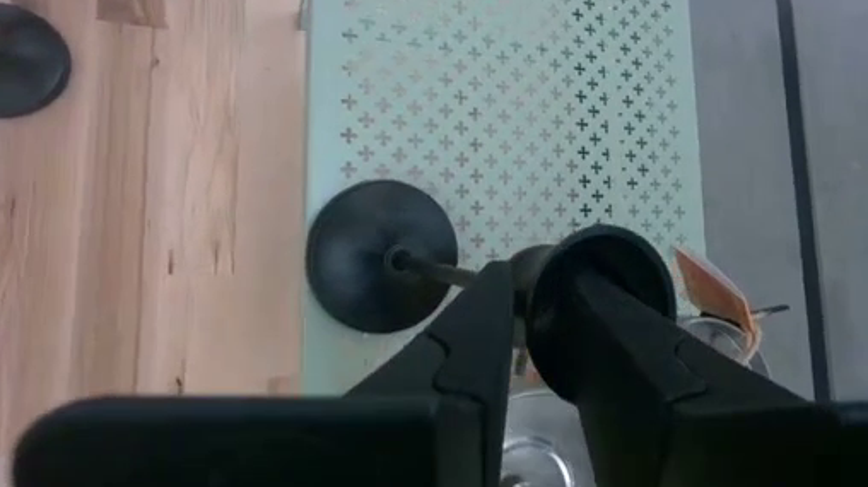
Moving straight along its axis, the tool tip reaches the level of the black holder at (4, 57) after 23 centimeters.
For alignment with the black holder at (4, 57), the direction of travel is left.
